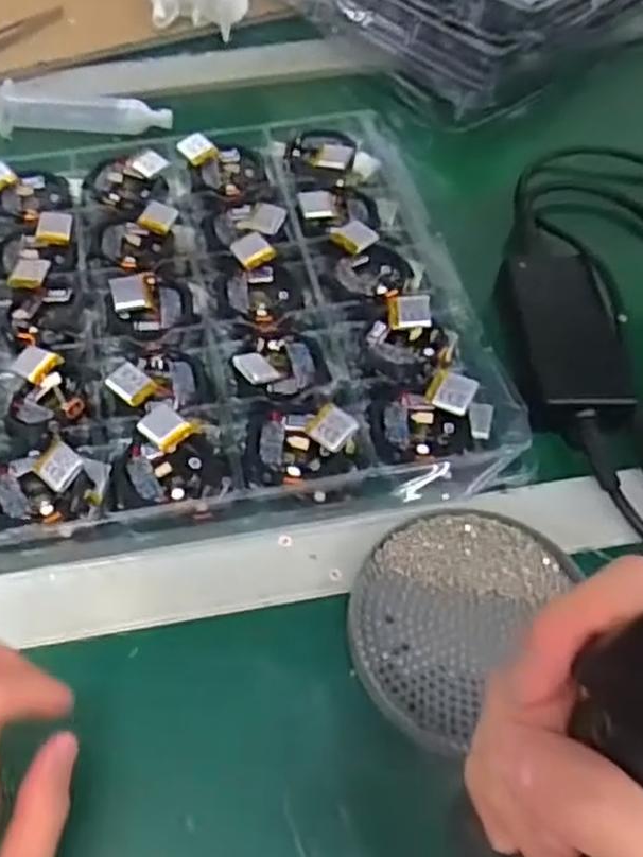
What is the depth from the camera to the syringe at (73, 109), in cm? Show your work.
Edges: (0, 103), (171, 128)
Actual size parallel to the image plane ≈ 13.8 cm
Size in the image = √((171 - 0)² + (128 - 103)²) = 173 px
Focal length ≈ 750 px
Distance = focal length · actual size / size in the image = 750 · 13.8 / 173 = 59.8 cm
